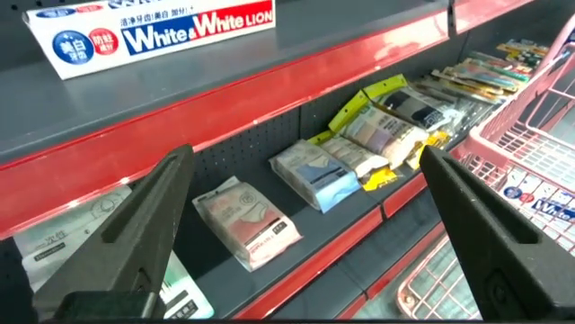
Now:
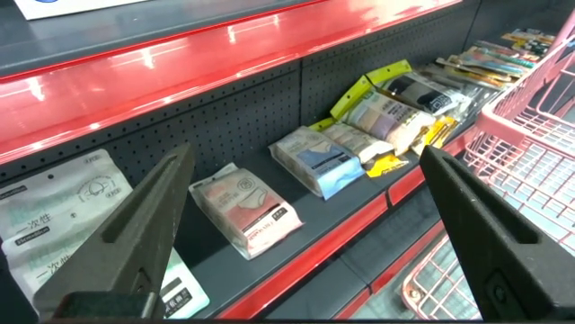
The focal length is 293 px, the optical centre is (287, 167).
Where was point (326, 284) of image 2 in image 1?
[324, 290]
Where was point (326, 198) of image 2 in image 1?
[324, 211]
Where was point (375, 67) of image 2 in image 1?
[373, 82]
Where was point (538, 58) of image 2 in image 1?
[531, 69]
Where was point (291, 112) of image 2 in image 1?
[291, 126]
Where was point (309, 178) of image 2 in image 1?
[308, 192]
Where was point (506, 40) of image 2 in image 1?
[500, 50]
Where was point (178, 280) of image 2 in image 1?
[185, 292]
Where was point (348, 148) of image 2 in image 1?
[345, 162]
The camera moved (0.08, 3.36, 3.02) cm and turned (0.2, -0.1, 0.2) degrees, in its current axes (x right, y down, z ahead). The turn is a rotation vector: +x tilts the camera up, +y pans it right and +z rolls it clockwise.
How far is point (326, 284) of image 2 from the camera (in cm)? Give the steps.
Same point in image 1: (324, 290)
Lens distortion: small
Corrected for the turn = (324, 290) rotated by (-0.2, 0.1, -0.2) degrees = (325, 291)
Disparity in y = 291 − 284 = 7 px, too small to triangulate
Depth by eye ≈ 84.9 cm
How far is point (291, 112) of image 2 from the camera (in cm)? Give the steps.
Same point in image 1: (291, 126)
Lens distortion: small
Corrected for the turn = (291, 126) rotated by (-0.2, 0.1, -0.2) degrees = (291, 127)
Disparity in y = 127 − 112 = 15 px
Pixels from centre = 127 − 167 = -40 px
Depth = (focal length × move down − pixels from centre × move ahead) / disparity = (293 × 3.36 − (-40) × 3.02) / 15 = (984.48 − (-120.8)) / 15 = 1105.28 / 15 = 73.7 cm
